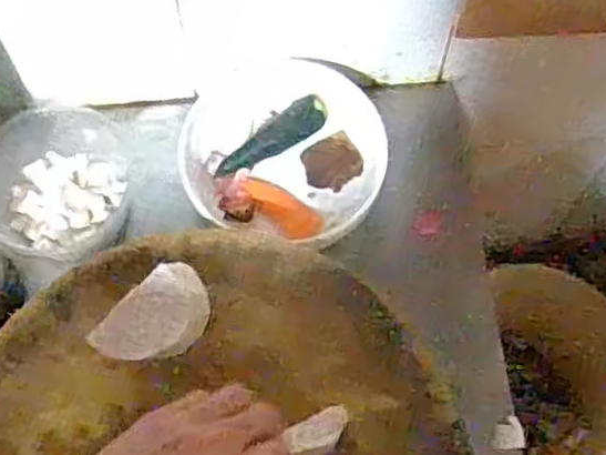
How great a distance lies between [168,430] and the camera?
497 mm

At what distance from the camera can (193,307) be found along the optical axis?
1.976ft

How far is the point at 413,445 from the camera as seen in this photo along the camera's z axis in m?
0.577

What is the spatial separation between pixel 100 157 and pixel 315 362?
0.311m

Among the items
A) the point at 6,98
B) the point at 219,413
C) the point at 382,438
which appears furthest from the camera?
the point at 6,98

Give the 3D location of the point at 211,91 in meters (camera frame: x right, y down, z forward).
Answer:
(-0.092, -0.136, 0.794)

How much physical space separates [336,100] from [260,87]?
7.8 centimetres

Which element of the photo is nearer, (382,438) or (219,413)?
(219,413)

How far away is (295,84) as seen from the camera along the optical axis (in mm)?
801

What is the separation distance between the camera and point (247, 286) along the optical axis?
64.0 centimetres

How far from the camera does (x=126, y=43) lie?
79.3cm

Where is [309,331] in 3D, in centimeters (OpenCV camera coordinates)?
(0.5, 8.1, 62.2)

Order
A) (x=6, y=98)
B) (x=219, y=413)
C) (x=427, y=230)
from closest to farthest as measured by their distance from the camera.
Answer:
(x=219, y=413) → (x=6, y=98) → (x=427, y=230)

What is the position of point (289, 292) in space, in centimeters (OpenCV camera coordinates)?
(-1.1, 5.2, 63.2)

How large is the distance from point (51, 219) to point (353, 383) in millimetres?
327

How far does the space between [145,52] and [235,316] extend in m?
0.311

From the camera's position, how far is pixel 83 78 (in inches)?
31.78

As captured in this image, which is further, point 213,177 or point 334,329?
point 213,177

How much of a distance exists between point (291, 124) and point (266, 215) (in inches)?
3.82

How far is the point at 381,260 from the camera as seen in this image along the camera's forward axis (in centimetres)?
90.1

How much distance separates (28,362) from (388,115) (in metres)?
0.451

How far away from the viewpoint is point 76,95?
815mm
